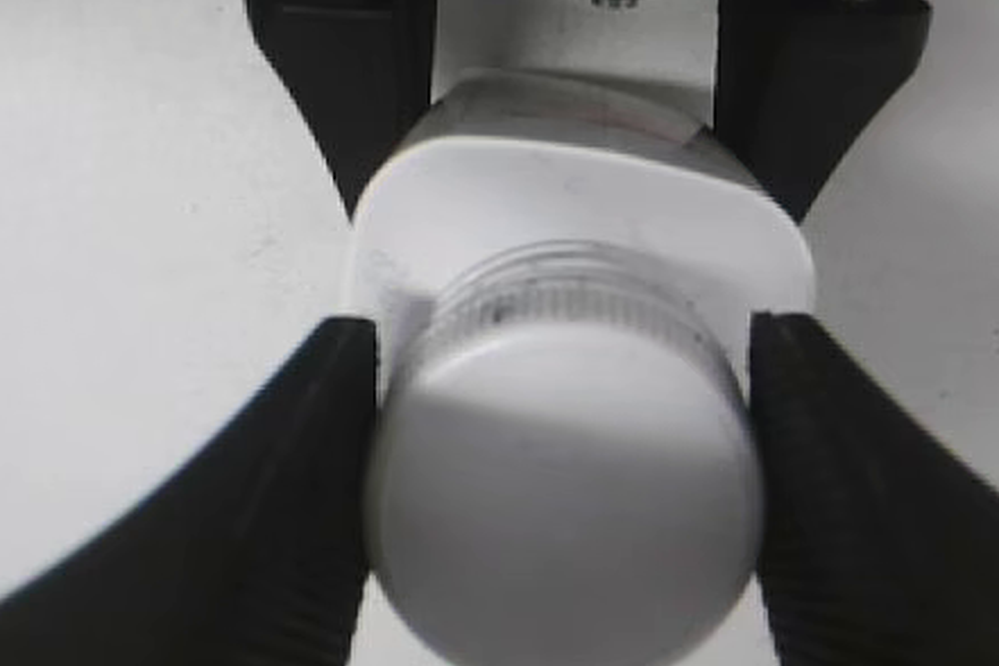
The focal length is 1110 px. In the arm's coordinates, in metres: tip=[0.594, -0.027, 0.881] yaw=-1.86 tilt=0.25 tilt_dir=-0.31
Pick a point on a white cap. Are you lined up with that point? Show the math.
White cap: at (565, 501)
Spot straight below the gripper: (567, 404)
Gap right in the image ≈ 0.000 m
Gap up in the image ≈ -0.002 m
Image right, in the arm's axes = (cos(yaw), sin(yaw)) = (cos(-1.86), sin(-1.86)) = (-0.285, -0.958)
Image up, in the arm's axes = (-sin(yaw), cos(yaw)) = (0.958, -0.285)
Move = gap right × image right + gap up × image up = 0.000 × (-0.285, -0.958) + (-0.002) × (0.958, -0.285) = (-0.002, 0.001) m
Goal = tip + move = (0.594, -0.027) + (-0.002, 0.001) = (0.592, -0.026) m
Distance to move = √((-0.002)² + 0.001²) = 0.002 m
Lined up (within 0.02 m)? 0.002 < 0.02, so yes
